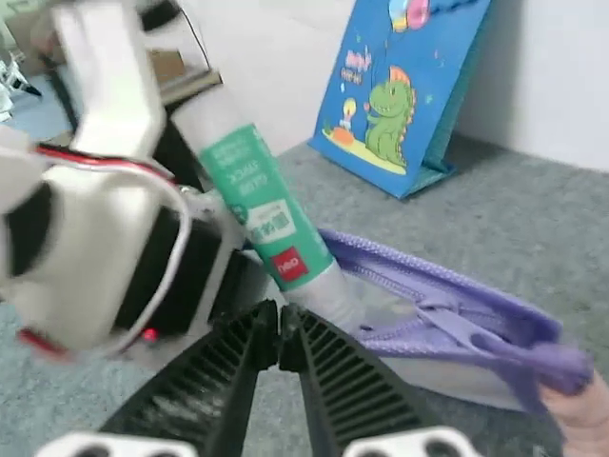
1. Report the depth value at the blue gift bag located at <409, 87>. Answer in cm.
I'd say 43.7 cm.
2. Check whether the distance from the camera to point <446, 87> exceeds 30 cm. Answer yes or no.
yes
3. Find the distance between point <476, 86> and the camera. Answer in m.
Its depth is about 0.489 m.
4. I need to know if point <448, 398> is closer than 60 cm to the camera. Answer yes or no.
yes
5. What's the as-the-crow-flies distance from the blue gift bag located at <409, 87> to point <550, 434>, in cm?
Around 32.6 cm, point to point.
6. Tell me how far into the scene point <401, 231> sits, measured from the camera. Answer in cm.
Close to 42.5 cm.
